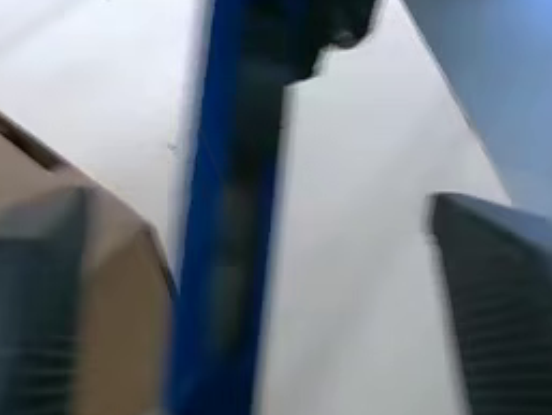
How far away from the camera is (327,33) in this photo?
129mm

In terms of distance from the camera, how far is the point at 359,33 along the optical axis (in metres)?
0.139

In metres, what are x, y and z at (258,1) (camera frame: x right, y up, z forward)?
(-0.003, 0.029, 0.120)

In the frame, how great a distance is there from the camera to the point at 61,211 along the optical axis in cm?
8.8

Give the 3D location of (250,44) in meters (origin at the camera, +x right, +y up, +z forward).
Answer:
(-0.004, 0.023, 0.118)

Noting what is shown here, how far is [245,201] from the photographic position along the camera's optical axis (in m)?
0.113

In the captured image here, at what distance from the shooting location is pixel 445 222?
0.103 m

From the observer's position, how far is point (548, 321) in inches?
2.95

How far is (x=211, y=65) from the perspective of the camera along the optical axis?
4.47 inches

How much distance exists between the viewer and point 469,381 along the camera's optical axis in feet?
0.310

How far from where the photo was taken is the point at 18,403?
0.066 meters
